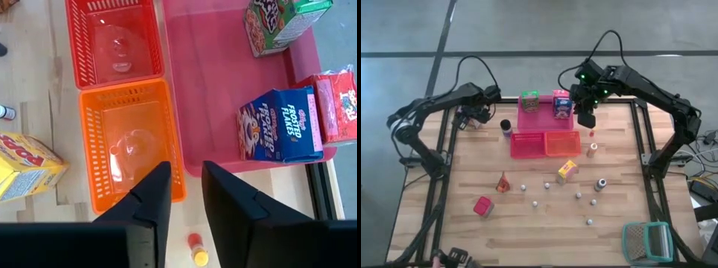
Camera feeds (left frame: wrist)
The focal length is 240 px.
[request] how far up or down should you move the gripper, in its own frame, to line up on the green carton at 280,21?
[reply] 8 centimeters up.
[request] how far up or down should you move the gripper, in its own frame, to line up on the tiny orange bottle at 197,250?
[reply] 17 centimeters down.
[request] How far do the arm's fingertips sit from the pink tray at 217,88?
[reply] Approx. 27 centimeters.
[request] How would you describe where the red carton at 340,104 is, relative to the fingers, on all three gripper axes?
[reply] 15 centimeters to the right; 0 centimeters up; 13 centimeters forward.
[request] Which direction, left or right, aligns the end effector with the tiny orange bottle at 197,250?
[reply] Right.
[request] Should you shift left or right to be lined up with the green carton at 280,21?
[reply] Right.
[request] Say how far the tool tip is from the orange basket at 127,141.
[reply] Approx. 25 centimeters.
